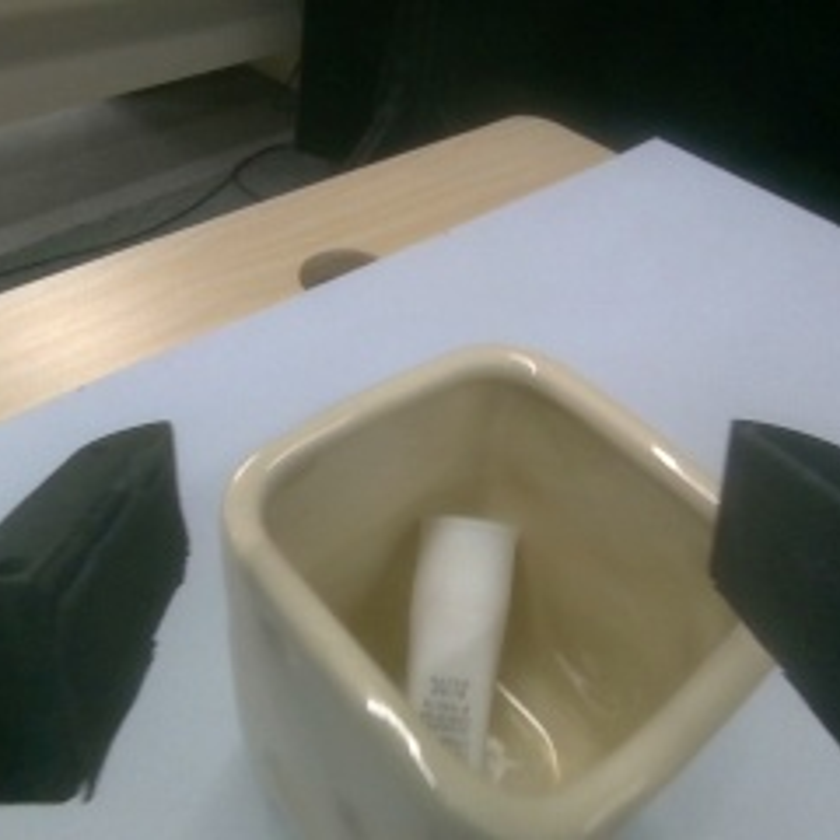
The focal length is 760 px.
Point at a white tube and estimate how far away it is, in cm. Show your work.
Pixel: (463, 568)
Edges: (411, 634), (498, 646)
Apparent size = sqrt((498 - 411)^2 + (646 - 634)^2) = 88 px
Physical size: about 2.0 cm
Depth = focal length * physical size / apparent size = 760 * 2.0 / 88 = 17.3 cm
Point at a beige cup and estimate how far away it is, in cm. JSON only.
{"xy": [481, 439], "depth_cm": 17.4}
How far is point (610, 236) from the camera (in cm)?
40.4
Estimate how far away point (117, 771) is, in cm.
19.7
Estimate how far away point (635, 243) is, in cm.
40.1
